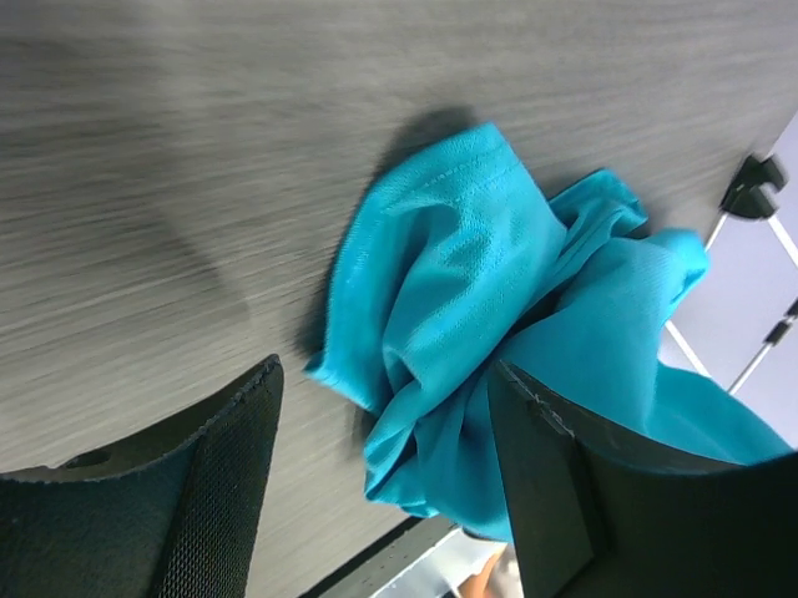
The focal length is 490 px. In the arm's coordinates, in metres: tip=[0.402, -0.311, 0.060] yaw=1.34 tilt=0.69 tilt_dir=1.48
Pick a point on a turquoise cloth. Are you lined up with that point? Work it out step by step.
Turquoise cloth: at (455, 243)
Spot straight below the gripper: (314, 288)
Error right in the image ~ 0.045 m
Error up in the image ~ 0.011 m
Image right, in the arm's axes = (cos(yaw), sin(yaw)) = (cos(1.34), sin(1.34)) = (0.229, 0.973)
Image up, in the arm's axes = (-sin(yaw), cos(yaw)) = (-0.973, 0.229)
Move = error right * image right + error up * image up = 0.045 * (0.229, 0.973) + 0.011 * (-0.973, 0.229) = (0.000, 0.046) m
New position = tip + move = (0.402, -0.311) + (0.000, 0.046) = (0.402, -0.265) m
Length of the move = sqrt(0.000**2 + 0.046**2) = 0.046 m
Lined up (within 0.02 m)? 0.046 >= 0.02, so no
